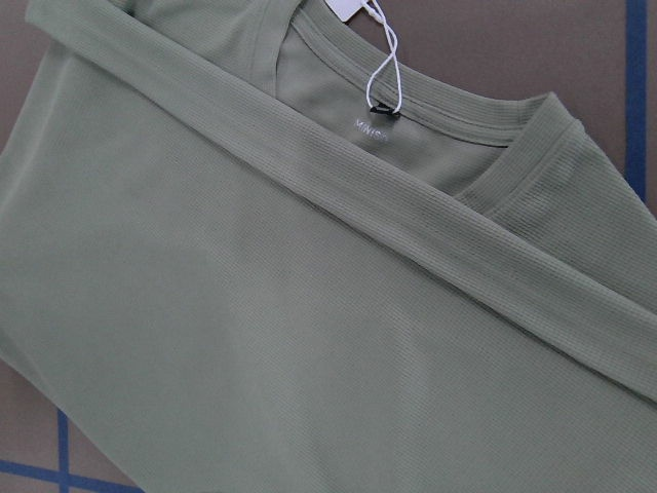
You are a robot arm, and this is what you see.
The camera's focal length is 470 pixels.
sensor-to-spot at pixel x=416, y=274 distance (inches): 11.2
the spot at pixel x=358, y=92 camera range (inches): 11.6
distance camera to the spot at pixel x=453, y=122 (inches): 10.9
depth of the spot at pixel x=422, y=371 (inches): 11.2
camera range to the spot at pixel x=507, y=192 (inches): 10.6
estimated 3D distance, the spot at pixel x=358, y=92 to the spot at pixel x=542, y=456 (inches): 9.4
